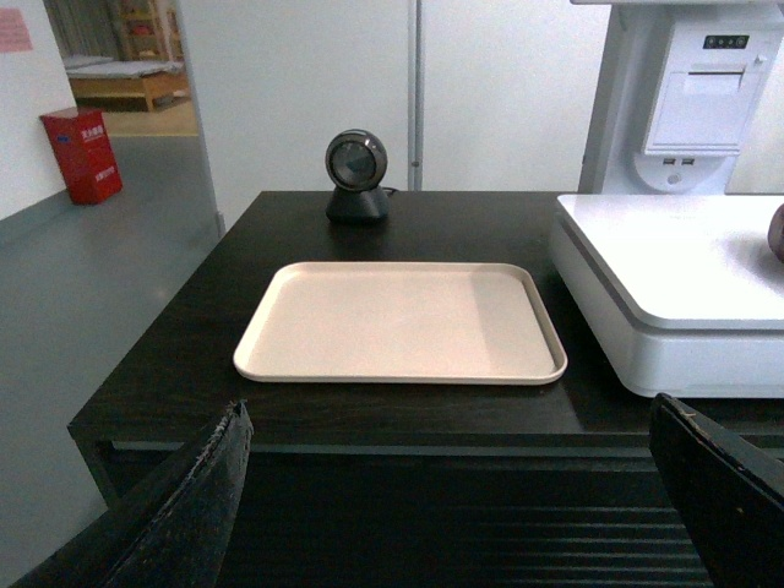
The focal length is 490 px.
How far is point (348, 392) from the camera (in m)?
0.427
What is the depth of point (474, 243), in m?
0.695
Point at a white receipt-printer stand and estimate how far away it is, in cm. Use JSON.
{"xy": [654, 178], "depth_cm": 65.4}
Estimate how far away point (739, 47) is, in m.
0.553
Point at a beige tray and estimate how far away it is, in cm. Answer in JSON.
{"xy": [429, 324], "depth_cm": 51.3}
